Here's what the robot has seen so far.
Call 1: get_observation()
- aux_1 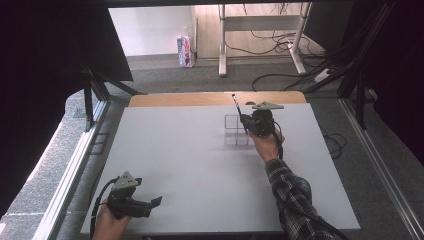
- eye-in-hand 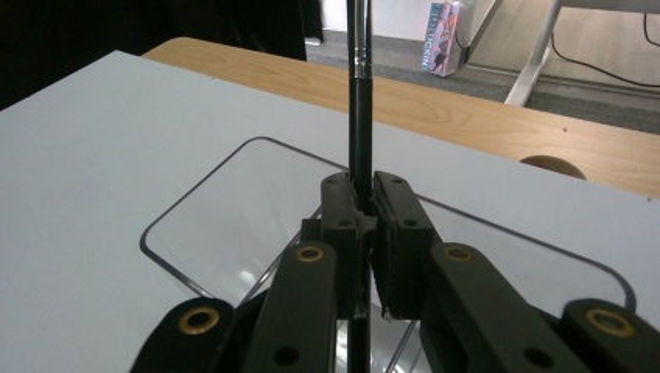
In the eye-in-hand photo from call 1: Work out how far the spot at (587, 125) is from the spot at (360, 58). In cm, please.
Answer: 30 cm
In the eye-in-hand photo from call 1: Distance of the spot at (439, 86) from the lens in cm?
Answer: 150 cm
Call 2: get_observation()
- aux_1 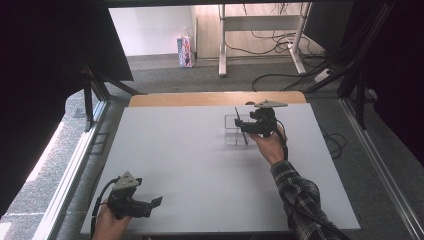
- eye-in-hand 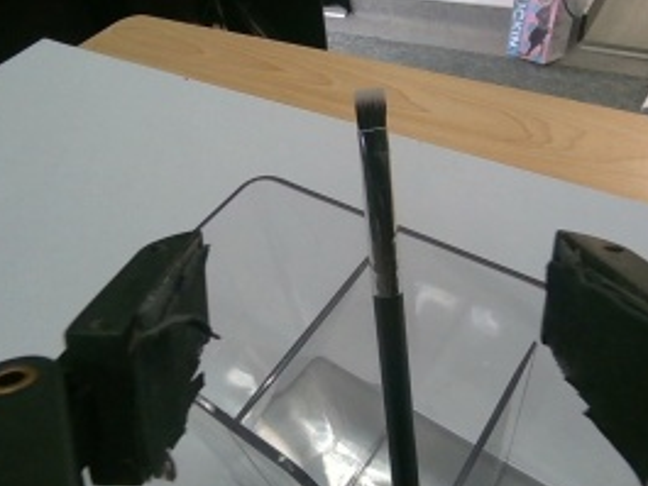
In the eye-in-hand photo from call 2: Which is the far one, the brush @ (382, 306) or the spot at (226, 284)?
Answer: The spot at (226, 284)
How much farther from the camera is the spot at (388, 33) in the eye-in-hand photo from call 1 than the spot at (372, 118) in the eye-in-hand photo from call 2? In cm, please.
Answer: 159 cm
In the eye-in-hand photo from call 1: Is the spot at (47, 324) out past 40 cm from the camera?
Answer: No
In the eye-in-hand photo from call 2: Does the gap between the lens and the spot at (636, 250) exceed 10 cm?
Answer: Yes
